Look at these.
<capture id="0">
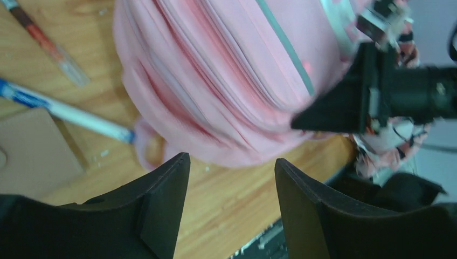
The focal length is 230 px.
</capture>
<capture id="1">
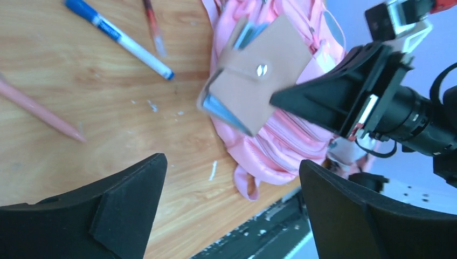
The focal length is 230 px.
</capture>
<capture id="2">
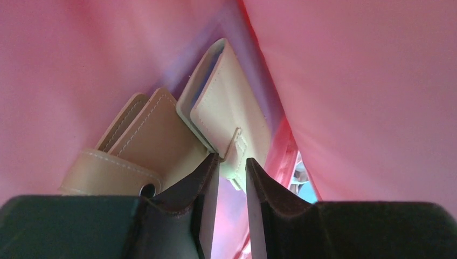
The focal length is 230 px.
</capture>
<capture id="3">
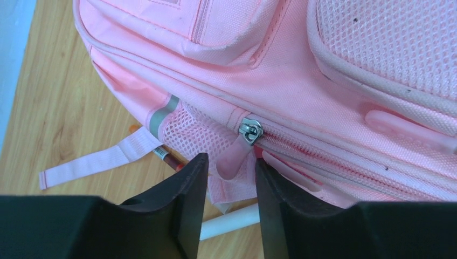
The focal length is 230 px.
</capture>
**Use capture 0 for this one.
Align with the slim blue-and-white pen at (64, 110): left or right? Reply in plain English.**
Aligning the TCP with the slim blue-and-white pen at (64, 110) requires a shift to the left.

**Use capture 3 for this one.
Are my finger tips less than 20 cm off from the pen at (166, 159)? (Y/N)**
Y.

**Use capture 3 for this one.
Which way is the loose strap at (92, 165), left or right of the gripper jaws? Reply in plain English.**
Relative to my fingers, the loose strap at (92, 165) is on my left.

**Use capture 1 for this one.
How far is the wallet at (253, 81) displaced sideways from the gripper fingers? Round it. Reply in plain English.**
I need to move sideways to line up with the wallet at (253, 81), and the move is 2 cm right.

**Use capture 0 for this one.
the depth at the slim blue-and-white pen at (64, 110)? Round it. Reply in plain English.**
Seen from the camera, the slim blue-and-white pen at (64, 110) lies at a depth of 22 cm.

